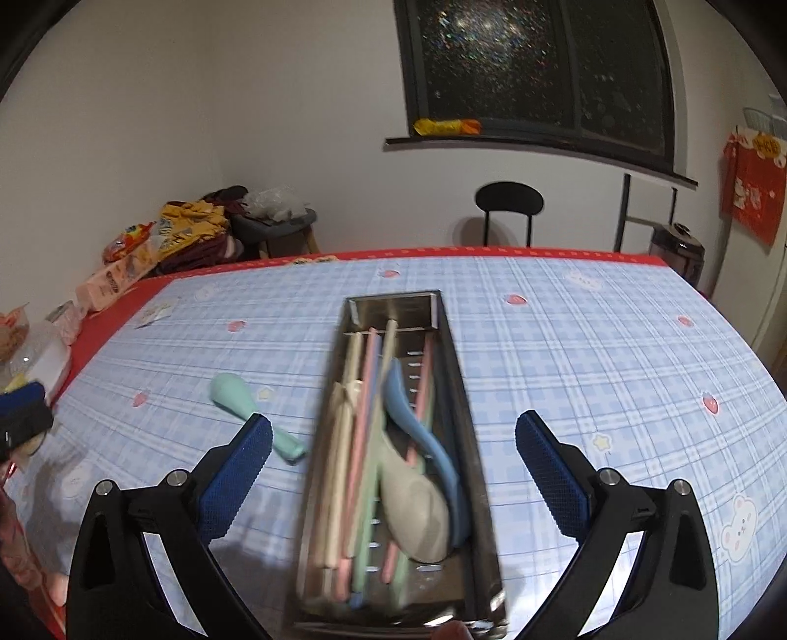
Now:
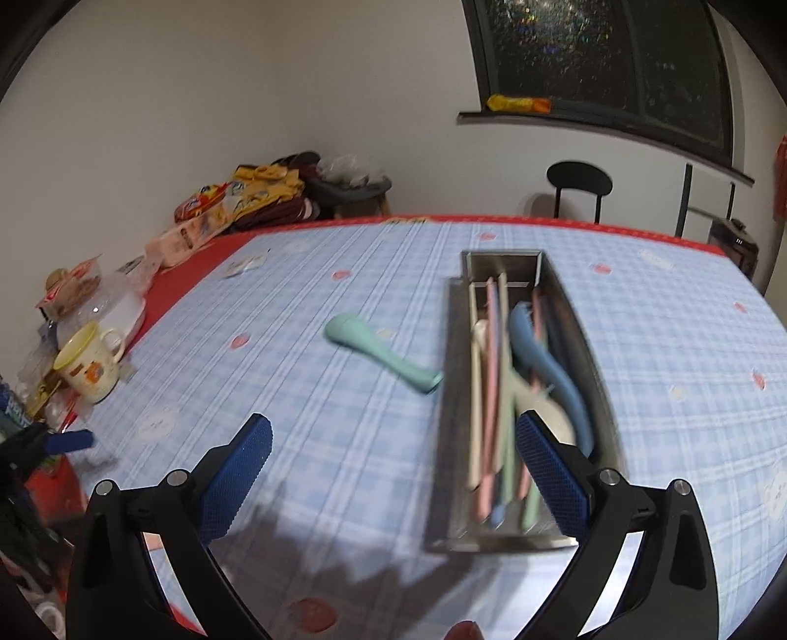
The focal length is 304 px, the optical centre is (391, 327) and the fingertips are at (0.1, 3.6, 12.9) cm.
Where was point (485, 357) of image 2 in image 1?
[357, 421]
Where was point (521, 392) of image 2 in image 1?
[389, 464]
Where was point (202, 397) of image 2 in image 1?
[108, 456]
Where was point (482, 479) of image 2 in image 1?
[340, 560]
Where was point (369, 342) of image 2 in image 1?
[243, 404]
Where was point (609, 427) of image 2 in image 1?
[484, 504]
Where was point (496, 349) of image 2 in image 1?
[366, 413]
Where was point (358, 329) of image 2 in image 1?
[236, 389]
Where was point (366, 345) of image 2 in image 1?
[240, 408]
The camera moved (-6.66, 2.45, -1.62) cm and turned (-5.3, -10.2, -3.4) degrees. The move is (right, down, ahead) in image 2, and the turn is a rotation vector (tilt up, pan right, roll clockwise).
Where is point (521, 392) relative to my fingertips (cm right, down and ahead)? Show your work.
Match in image 1: (389, 464)
Lens distortion: too large to triangulate
Depth by eye ≈ 19.9 cm
Right of the camera ≈ 9.3 cm
Down from the camera ≈ 4.6 cm
From the fingertips = (right, down, depth) - fingertips = (9.3, 4.6, 19.9) - (0.1, 3.6, 12.9) = (9.2, 1.0, 7.0) cm
Would closing now pinch that exact spot? no
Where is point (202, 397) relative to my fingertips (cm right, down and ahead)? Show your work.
Match in image 1: (108, 456)
Lens distortion: too large to triangulate
Depth by eye ≈ 25.9 cm
Right of the camera ≈ -19.1 cm
Down from the camera ≈ 7.1 cm
From the fingertips = (right, down, depth) - fingertips = (-19.1, 7.1, 25.9) - (0.1, 3.6, 12.9) = (-19.2, 3.5, 13.0) cm
Would closing now pinch that exact spot? no
